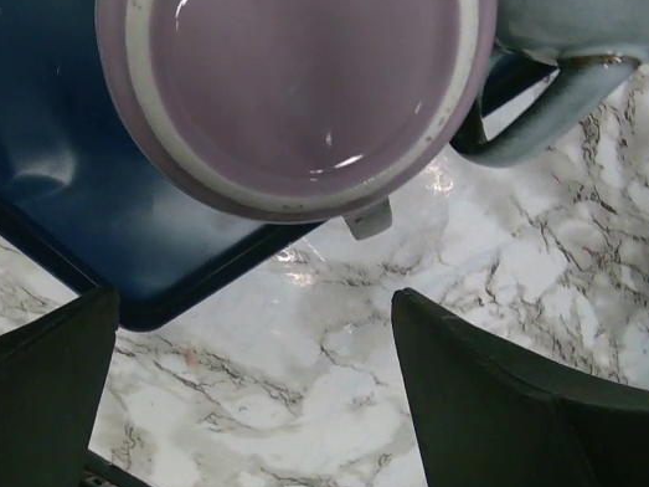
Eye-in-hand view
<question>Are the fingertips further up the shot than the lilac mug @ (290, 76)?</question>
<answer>No.</answer>
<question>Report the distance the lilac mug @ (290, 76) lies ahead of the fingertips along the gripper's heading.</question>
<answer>0.9 cm ahead.</answer>
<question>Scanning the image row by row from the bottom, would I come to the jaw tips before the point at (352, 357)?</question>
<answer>No.</answer>
